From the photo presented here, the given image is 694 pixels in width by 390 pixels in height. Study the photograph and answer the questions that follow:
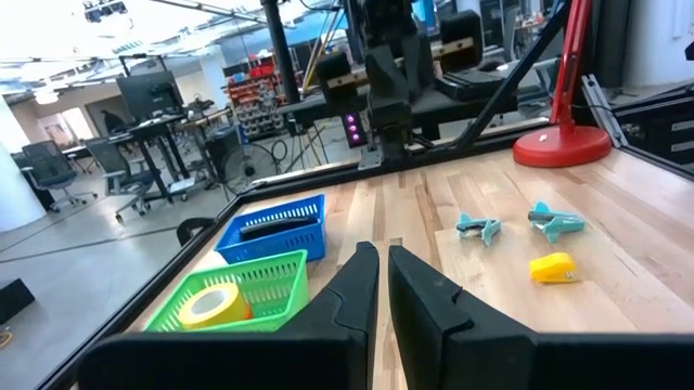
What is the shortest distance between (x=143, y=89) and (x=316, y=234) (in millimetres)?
3605

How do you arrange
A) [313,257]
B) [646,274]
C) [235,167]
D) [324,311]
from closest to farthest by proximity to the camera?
[324,311]
[646,274]
[313,257]
[235,167]

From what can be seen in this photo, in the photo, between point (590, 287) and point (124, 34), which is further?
point (124, 34)

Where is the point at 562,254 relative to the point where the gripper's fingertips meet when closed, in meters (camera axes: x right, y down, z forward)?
(0.196, 0.035, 0.229)

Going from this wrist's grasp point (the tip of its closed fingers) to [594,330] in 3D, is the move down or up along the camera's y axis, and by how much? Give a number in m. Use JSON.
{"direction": "down", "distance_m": 0.084}

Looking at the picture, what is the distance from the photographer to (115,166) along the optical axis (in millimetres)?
3593

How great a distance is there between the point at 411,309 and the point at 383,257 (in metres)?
0.374

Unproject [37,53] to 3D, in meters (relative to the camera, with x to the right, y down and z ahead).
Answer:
(-3.777, -1.750, 4.203)

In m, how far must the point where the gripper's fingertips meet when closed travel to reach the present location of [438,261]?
0.312

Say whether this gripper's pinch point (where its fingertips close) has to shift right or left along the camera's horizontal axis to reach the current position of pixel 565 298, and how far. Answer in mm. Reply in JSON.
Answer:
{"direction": "right", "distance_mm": 178}

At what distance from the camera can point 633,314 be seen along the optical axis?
273 millimetres

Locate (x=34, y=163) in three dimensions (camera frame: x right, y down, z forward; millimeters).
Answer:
(-3490, -390, 3838)

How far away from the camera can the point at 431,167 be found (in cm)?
69.0

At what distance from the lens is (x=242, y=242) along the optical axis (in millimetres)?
522

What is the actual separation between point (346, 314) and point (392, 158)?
679mm

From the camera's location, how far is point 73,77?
439.3 cm

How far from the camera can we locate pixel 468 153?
69.0 centimetres

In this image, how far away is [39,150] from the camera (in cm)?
385.9

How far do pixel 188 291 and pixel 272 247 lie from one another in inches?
4.68

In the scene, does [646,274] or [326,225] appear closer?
[646,274]

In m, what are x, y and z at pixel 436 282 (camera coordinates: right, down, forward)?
(0.019, 0.019, 0.079)

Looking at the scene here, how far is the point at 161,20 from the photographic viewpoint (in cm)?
425.2

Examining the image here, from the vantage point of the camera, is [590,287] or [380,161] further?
[380,161]

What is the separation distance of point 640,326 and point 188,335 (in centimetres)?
33.8

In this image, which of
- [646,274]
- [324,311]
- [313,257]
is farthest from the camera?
[313,257]

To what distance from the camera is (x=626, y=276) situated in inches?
12.01

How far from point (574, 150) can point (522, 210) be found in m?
0.170
